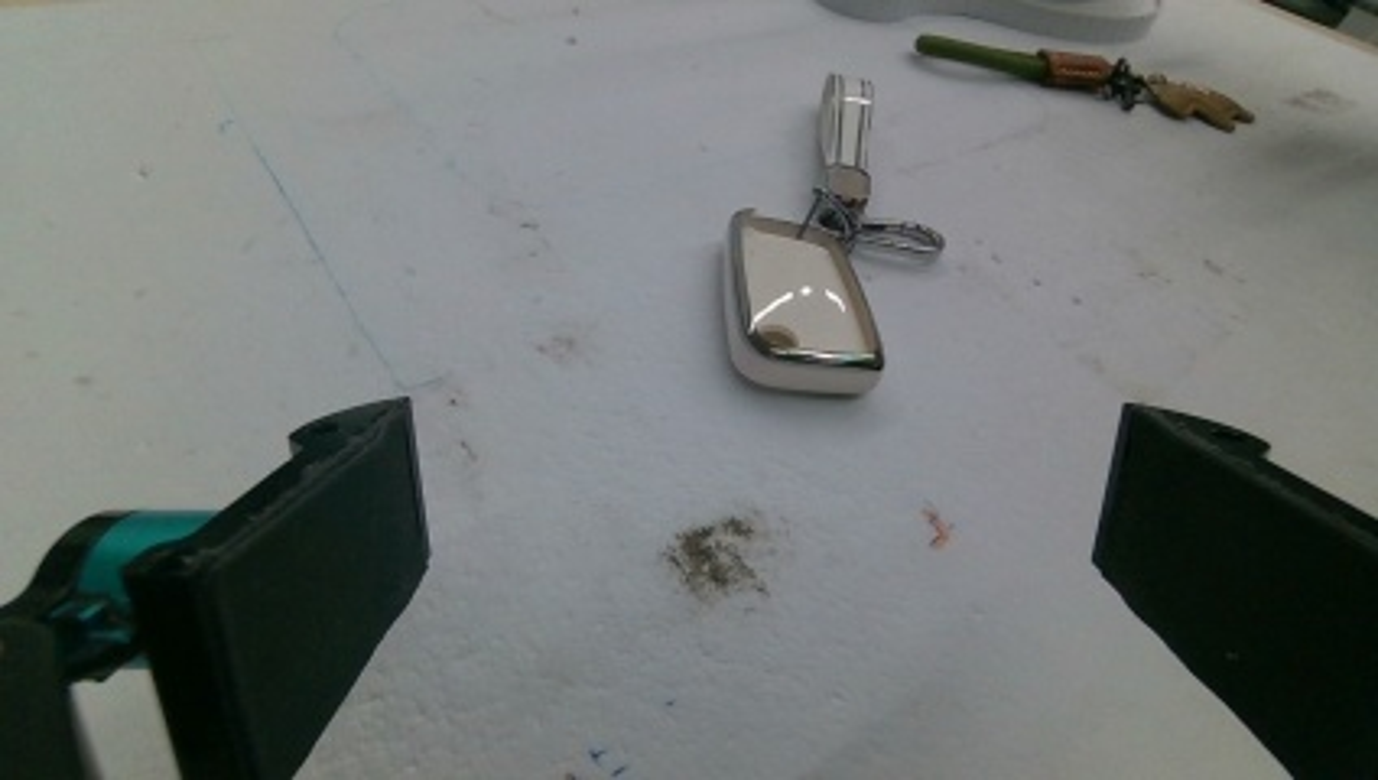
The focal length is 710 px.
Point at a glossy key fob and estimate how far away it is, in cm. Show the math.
Position in the image: (801, 326)
Endpoints: (726, 302), (866, 302)
Apparent span = 866 - 726 = 140 px
True span ≈ 4.1 cm
Depth = focal length * true span / apparent span = 710 * 4.1 / 140 = 20.8 cm
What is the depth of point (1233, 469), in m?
0.07
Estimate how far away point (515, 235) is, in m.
0.22
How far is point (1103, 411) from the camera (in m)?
0.21
